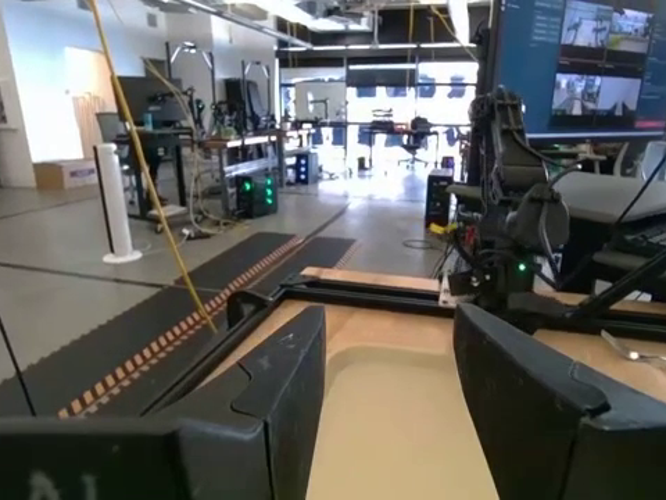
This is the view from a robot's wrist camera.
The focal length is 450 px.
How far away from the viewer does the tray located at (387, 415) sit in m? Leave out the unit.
0.51
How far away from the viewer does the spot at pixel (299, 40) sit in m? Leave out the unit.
5.87
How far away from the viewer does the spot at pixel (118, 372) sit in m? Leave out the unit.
2.14
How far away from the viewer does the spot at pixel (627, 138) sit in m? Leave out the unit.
1.21
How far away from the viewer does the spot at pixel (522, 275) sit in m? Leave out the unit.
0.58
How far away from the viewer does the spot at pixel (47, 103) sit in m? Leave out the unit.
5.83
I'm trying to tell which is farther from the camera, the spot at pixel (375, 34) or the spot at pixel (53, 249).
spot at pixel (375, 34)
